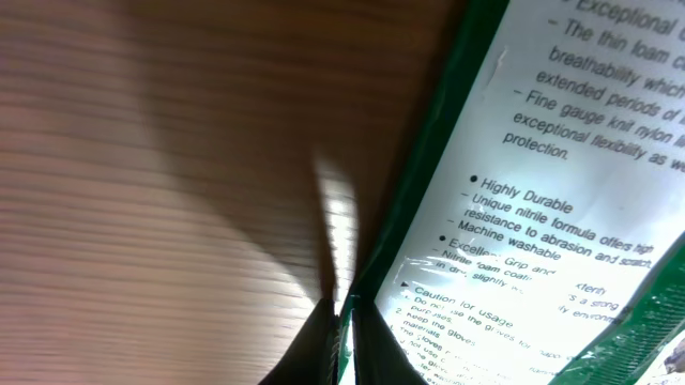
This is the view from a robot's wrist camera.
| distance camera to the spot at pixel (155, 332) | 4.0 in |
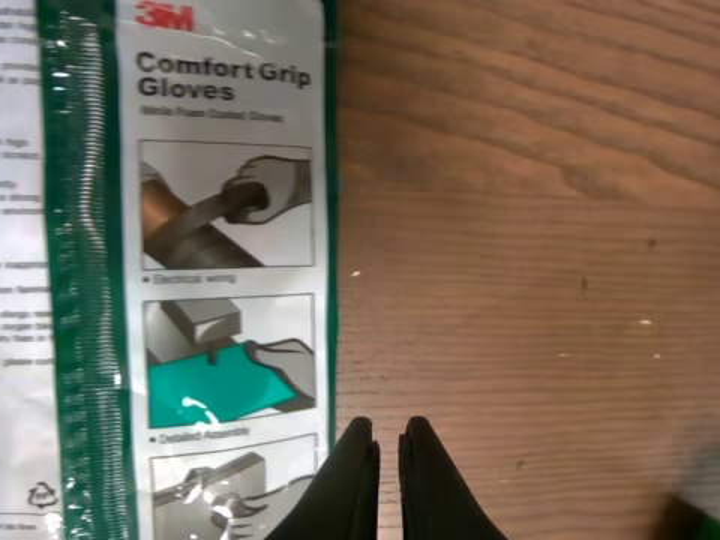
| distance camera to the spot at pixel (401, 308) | 7.3 in |
